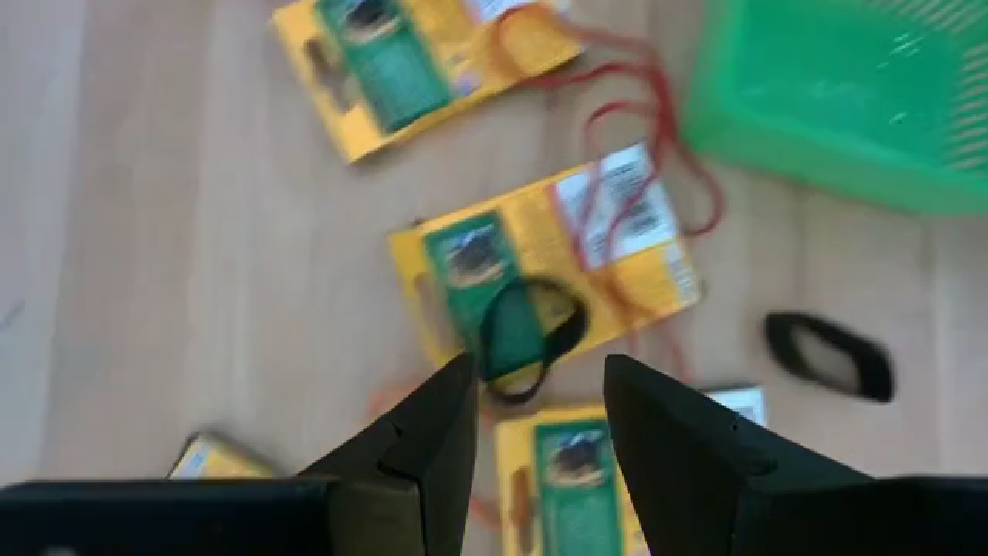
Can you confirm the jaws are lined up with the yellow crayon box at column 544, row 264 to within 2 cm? yes
